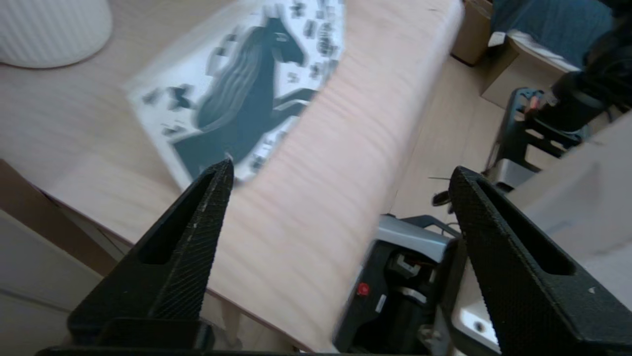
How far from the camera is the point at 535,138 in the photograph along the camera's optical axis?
0.549m

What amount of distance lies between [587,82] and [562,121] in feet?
0.227

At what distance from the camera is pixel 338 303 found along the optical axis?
0.695ft

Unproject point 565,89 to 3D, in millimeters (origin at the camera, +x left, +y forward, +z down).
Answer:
(-397, 507, -151)

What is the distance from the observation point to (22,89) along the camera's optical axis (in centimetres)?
22.0

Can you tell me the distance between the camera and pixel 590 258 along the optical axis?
0.238 metres

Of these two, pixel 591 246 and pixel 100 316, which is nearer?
pixel 100 316

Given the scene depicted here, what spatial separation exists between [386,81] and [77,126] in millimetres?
253

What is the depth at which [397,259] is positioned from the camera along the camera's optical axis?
843 mm

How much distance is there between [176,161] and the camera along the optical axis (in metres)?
0.168

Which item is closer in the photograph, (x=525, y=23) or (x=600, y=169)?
(x=600, y=169)

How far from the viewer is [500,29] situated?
117.4 centimetres

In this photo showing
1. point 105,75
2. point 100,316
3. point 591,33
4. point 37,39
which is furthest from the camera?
point 591,33

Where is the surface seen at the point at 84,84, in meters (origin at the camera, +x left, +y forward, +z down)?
(0.169, 0.232, -0.072)

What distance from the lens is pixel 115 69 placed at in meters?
0.242

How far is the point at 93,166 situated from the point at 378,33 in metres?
0.292
